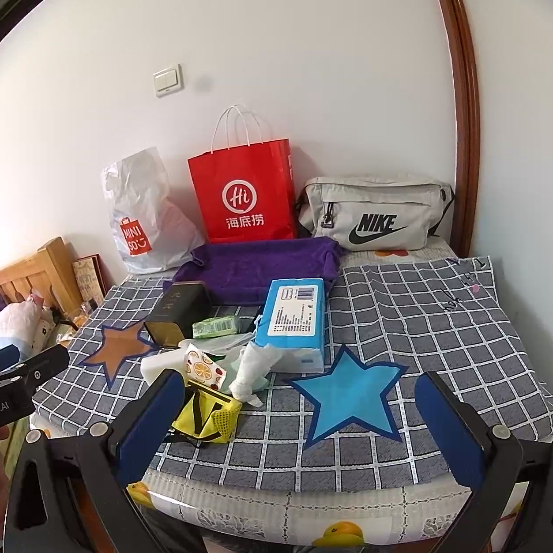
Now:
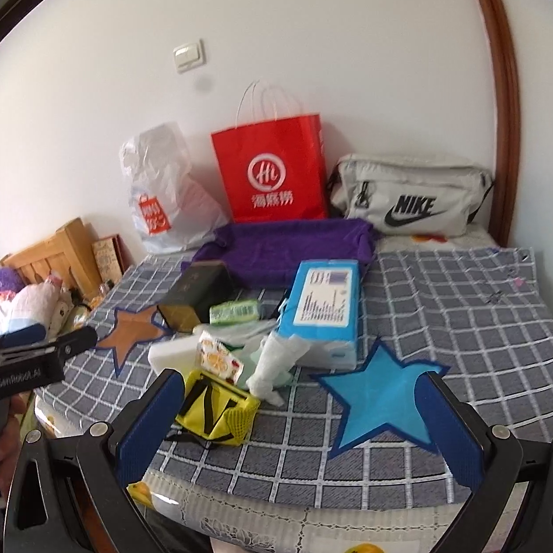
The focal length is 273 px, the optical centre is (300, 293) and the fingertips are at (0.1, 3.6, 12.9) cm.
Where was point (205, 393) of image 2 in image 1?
[193, 399]
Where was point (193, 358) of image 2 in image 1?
[181, 368]
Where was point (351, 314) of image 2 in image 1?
[318, 325]
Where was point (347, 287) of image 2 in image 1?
[313, 301]
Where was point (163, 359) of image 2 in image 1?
[154, 370]
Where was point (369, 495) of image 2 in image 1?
[342, 478]
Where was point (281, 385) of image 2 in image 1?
[259, 389]
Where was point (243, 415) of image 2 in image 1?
[227, 415]
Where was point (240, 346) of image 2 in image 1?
[222, 356]
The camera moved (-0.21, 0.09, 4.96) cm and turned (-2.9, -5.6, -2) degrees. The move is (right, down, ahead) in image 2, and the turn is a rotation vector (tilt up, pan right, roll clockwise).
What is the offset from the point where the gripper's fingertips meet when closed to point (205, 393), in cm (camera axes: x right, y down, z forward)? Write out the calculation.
In image 1: (193, 399)
Lens distortion: too large to triangulate
Estimated depth ≈ 28.8 cm
Right of the camera ≈ -11.0 cm
Down from the camera ≈ 11.6 cm
Offset = (right, down, depth) - fingertips = (-11.0, 11.6, 28.8) - (0.1, 3.6, 12.9) = (-11.1, 8.0, 15.9) cm
Is that point where the fingertips would close? no
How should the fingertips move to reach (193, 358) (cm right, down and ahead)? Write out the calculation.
In image 1: (181, 368)
Lens distortion: too large to triangulate
Estimated depth ≈ 30.9 cm
Right of the camera ≈ -13.1 cm
Down from the camera ≈ 7.9 cm
Offset = (right, down, depth) - fingertips = (-13.1, 7.9, 30.9) - (0.1, 3.6, 12.9) = (-13.2, 4.3, 18.0) cm
Is that point where the fingertips would close? no
